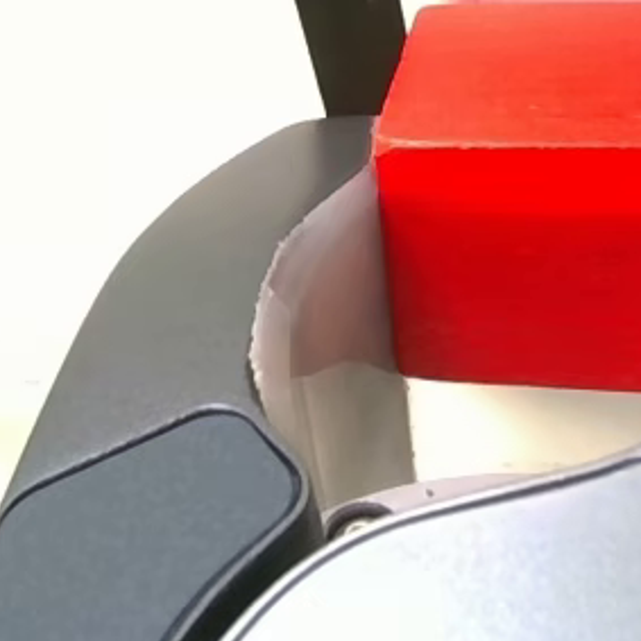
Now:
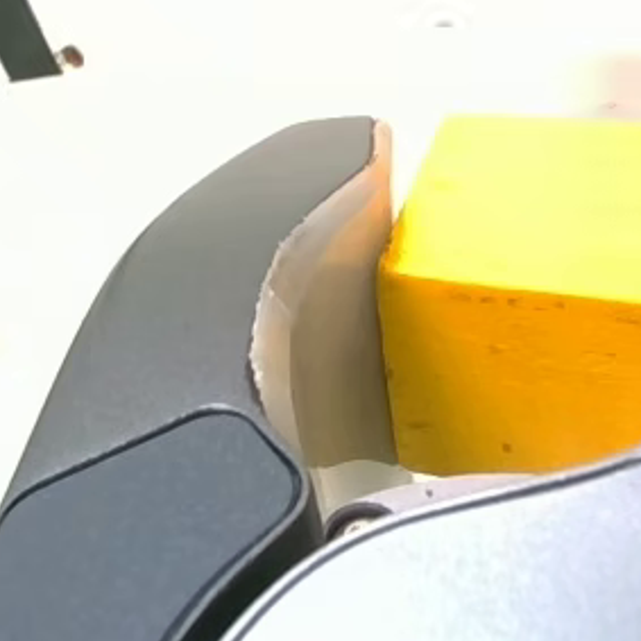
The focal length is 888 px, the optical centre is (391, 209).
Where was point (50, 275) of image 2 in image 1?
out of view
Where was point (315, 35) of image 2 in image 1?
[39, 326]
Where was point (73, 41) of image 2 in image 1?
out of view
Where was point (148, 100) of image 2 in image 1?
out of view
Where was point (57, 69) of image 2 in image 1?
out of view
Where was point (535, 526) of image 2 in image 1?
on the gripper
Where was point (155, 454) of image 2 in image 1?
on the gripper
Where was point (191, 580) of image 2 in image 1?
on the gripper
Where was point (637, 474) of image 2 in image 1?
on the gripper
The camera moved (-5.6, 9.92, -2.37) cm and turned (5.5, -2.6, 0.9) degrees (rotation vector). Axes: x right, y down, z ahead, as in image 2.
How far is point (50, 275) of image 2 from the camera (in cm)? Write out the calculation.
Match in image 1: out of view, so can't triangulate
Estimated depth ≈ 31.6 cm
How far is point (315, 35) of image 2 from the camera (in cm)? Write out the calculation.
Match in image 1: (39, 326)
Lens distortion: small
With the camera's turn undone = (39, 326) rotated by (-5.5, 2.6, -0.9) degrees = (82, 417)
Shift in y = 417 - 35 = 382 px
Pixels from centre = 417 - 209 = 208 px
Depth = (focal length * move down - pixels from centre * move ahead) / shift = (888 * 9.92 - 208 * (-2.37)) / 382 = (8808.96 - (-492.96)) / 382 = 9301.92 / 382 = 24.4 cm
